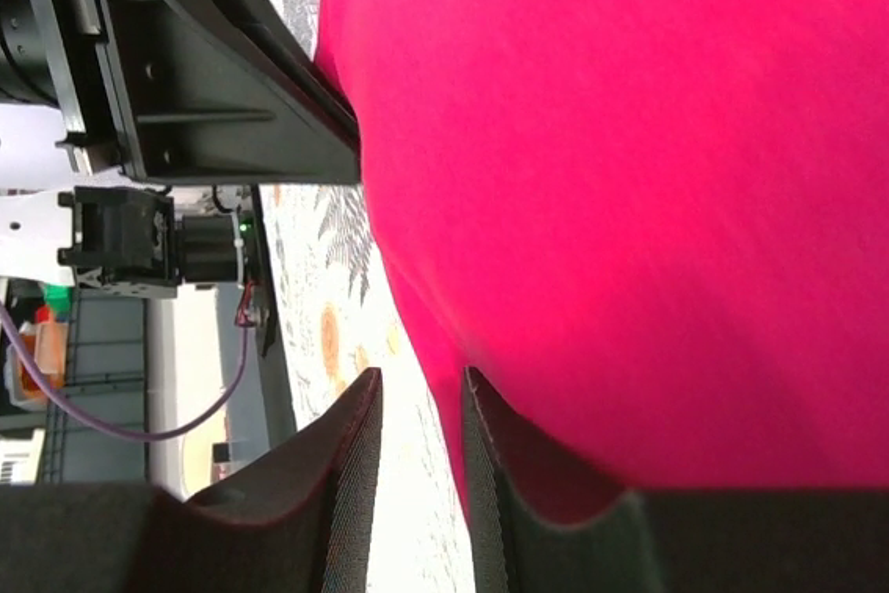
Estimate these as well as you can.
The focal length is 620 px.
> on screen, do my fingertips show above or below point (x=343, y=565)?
The fingertips appear above point (x=343, y=565) in the frame.
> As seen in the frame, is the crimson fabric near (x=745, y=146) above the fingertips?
Yes.
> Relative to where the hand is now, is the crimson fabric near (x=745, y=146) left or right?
For the crimson fabric near (x=745, y=146), it's right.
